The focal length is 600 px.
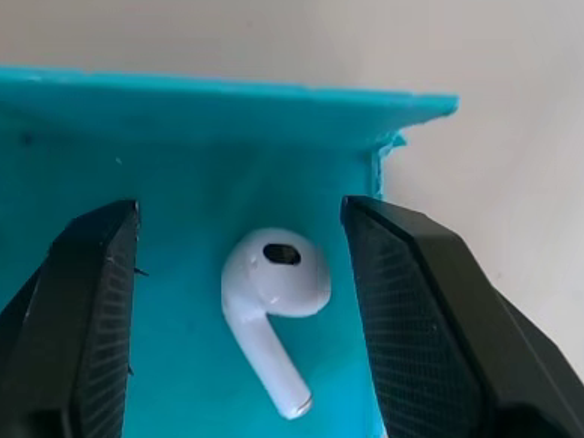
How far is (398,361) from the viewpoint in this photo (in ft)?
0.268

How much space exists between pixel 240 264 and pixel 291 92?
0.123ft

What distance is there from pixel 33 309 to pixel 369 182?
0.235 feet

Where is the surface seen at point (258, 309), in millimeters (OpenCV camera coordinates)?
(-6, 16, 109)

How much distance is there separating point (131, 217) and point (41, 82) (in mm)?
22

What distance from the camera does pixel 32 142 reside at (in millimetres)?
102

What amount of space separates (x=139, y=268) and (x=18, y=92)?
3.8 cm

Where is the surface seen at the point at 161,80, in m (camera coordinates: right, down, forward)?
(-0.018, -0.019, 0.079)

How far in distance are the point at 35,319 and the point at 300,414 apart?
6.5cm

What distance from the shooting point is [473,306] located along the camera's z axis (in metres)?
0.070

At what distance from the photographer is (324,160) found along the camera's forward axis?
0.377 feet

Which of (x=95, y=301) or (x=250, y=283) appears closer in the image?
(x=95, y=301)

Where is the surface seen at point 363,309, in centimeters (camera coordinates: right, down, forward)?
(1.1, 1.4, 9.7)

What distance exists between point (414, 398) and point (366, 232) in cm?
2.5

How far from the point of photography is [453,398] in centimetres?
6.7

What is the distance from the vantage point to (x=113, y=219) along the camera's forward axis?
3.08 inches

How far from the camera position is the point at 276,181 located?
0.371ft

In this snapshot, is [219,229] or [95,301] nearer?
[95,301]

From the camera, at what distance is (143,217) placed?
109mm

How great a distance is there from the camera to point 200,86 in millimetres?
80
